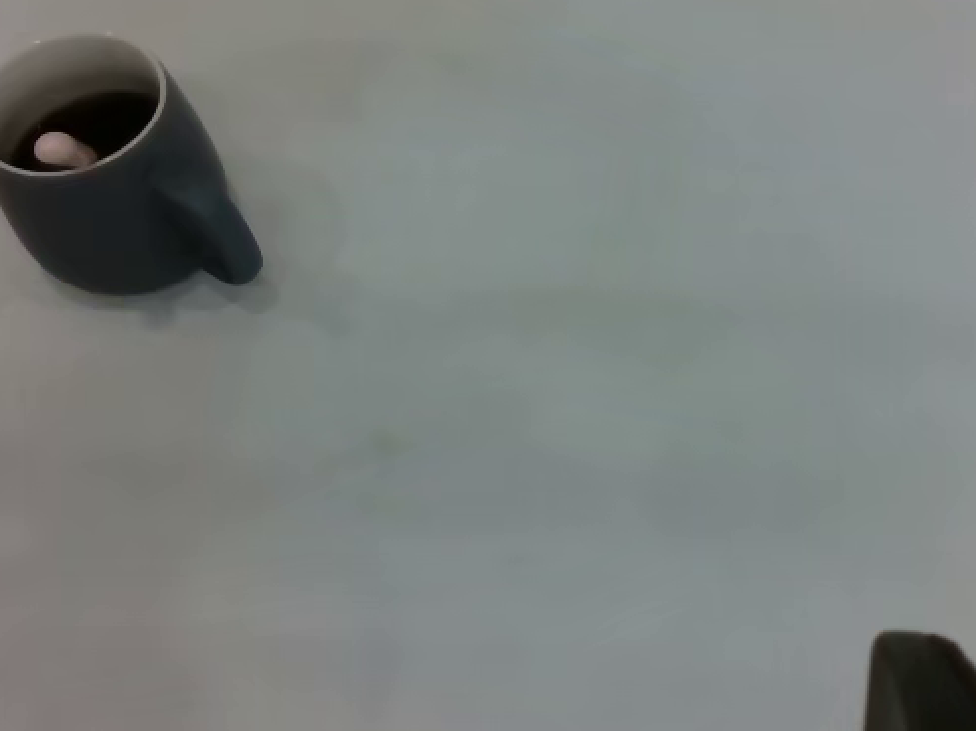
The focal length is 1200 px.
Measured across, the cup seen at (103, 222) comes to 9.3 cm.
The scene depth at the cup seen at (103, 222) is 51.6 cm.
